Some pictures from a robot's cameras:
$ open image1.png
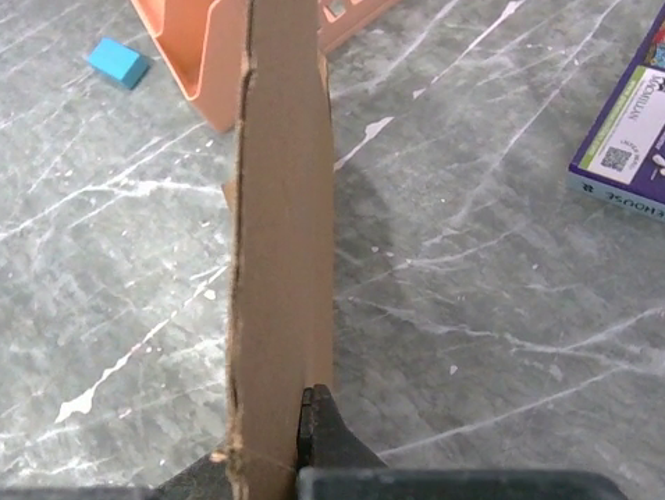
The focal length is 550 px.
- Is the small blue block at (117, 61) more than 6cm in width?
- no
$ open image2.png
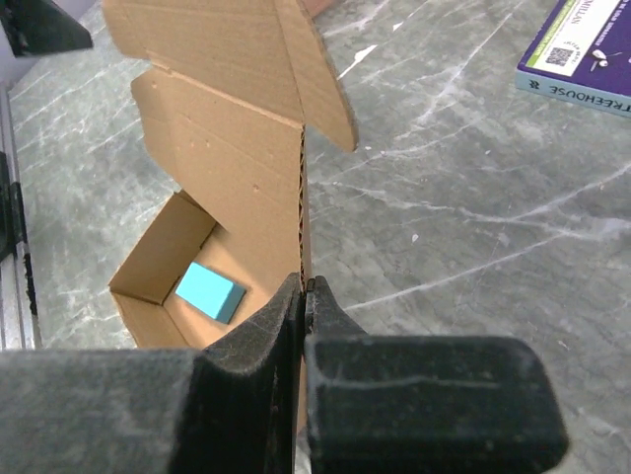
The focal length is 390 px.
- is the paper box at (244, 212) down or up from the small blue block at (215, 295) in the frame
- up
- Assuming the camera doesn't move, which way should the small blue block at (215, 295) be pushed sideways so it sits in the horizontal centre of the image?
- right
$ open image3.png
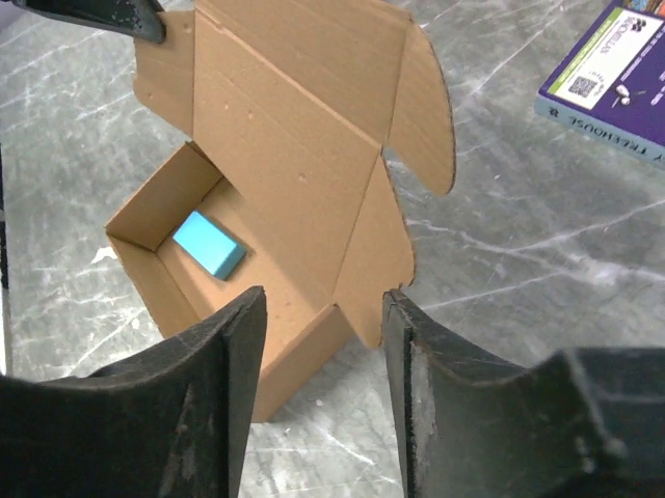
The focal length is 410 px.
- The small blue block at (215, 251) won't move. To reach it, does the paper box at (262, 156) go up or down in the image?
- down
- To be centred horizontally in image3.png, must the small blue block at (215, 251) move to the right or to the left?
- right
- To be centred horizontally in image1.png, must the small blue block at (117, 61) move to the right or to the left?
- right
